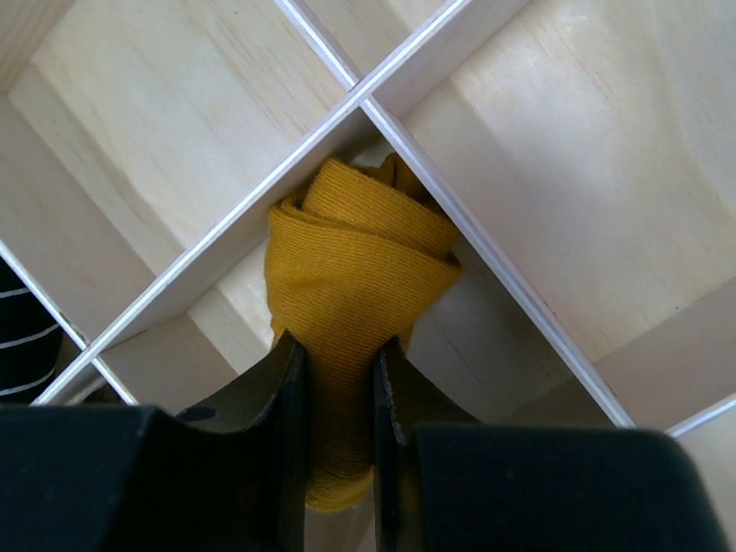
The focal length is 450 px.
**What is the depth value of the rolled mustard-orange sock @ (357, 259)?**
11.3 cm

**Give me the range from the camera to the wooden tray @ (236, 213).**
11.2 cm

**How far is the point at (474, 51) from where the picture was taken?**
13.3 cm

